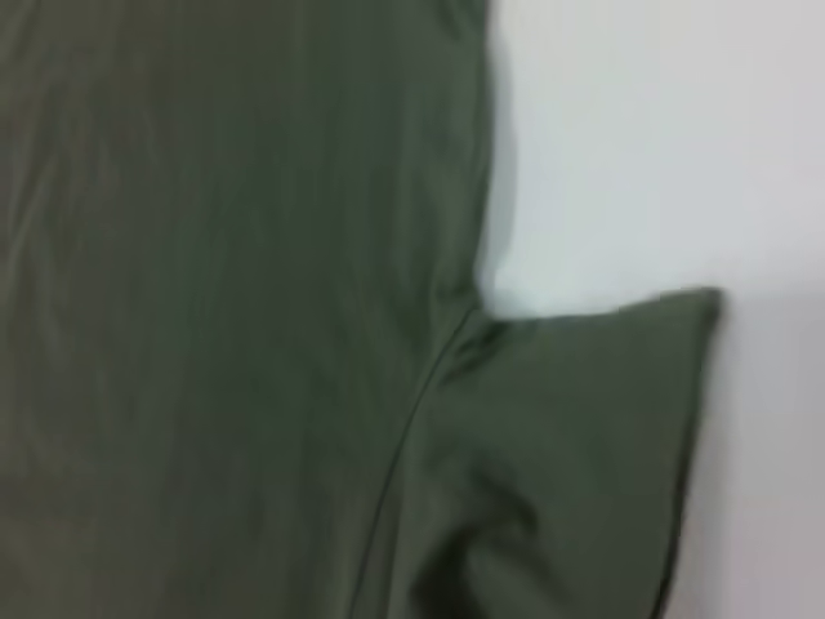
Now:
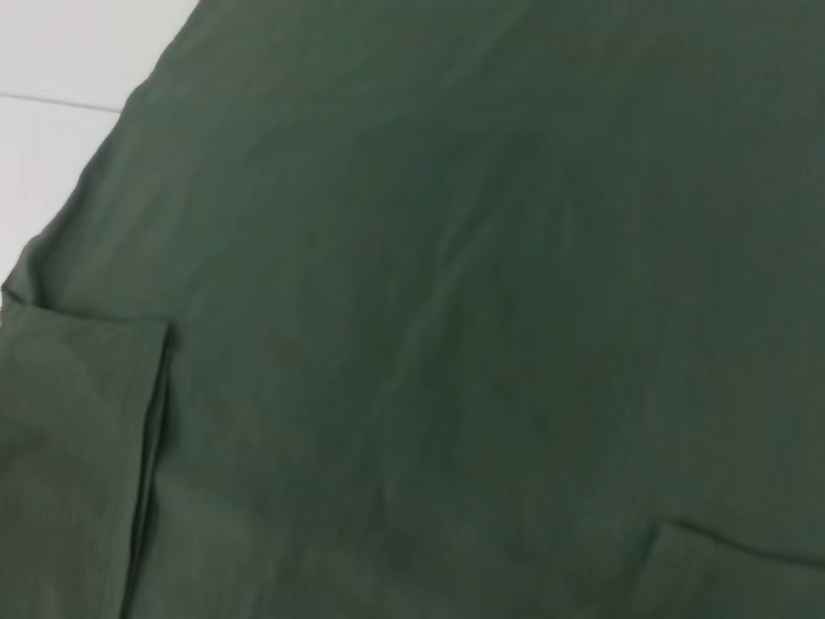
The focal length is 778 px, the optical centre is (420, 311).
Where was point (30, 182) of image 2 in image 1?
out of view
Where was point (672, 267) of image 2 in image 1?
[183, 155]
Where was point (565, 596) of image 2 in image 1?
[140, 461]
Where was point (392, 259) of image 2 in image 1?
out of view
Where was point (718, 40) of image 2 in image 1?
out of view
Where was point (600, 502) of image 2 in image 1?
[155, 372]
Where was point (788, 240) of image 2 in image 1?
[260, 94]
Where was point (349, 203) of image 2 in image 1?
out of view
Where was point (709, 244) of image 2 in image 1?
[206, 123]
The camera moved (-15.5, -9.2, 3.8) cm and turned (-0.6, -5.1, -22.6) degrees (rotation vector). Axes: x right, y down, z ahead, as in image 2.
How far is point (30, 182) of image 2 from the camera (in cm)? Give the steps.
Same point in image 1: out of view, so can't triangulate
Depth ≈ 53.3 cm
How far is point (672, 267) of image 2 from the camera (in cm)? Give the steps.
Same point in image 1: (183, 155)
Lens distortion: small
Corrected for the turn = (183, 155) rotated by (0.6, 5.1, 22.6) degrees = (332, 85)
Parallax in x = 332 - 672 = -340 px
Pixels from centre = 332 - 420 = -88 px
Depth = (focal length * move right - pixels from centre * move ahead) / parallax = (778 * (-15.5) - (-88) * 3.8) / (-340) = (-12059 - (-334.4)) / (-340) = -11724.6 / (-340) = 34.5 cm
